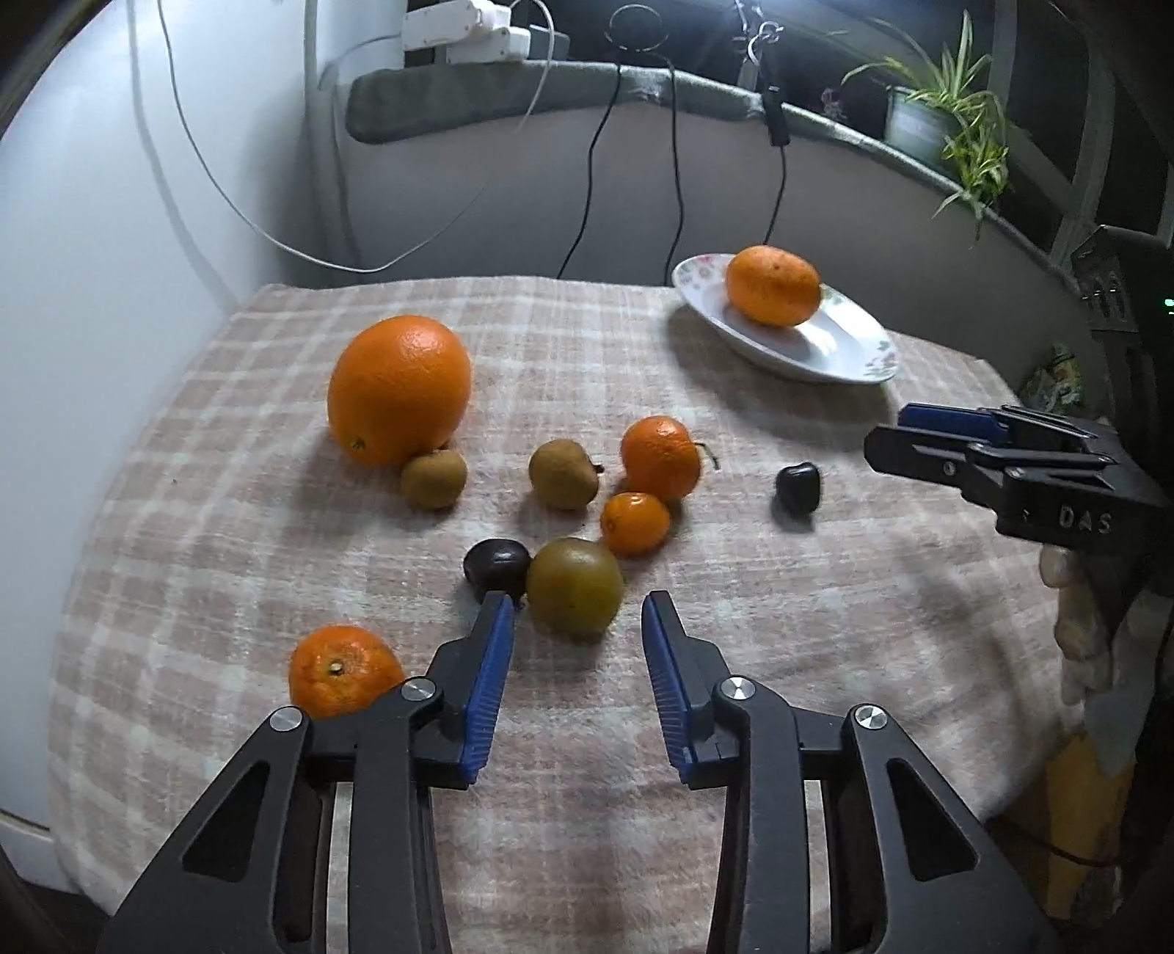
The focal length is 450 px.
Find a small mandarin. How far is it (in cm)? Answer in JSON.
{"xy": [343, 670], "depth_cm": 10.7}
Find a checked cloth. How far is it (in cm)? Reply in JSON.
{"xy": [221, 470], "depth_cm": 18.3}
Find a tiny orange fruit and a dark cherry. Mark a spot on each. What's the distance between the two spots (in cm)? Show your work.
Tiny orange fruit: pixel (635, 522), depth ≈ 16.6 cm
Dark cherry: pixel (497, 569), depth ≈ 14.8 cm
Difference in the image plane ≈ 5.0 cm
Depth difference = 16.6 − 14.8 = 1.8 cm
Distance = √(difference in the image plane² + depth difference²) = √(5.0² + 1.8²) = 5.3 cm
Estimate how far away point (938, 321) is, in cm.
47.6
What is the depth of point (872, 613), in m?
0.161
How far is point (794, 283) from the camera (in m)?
0.260
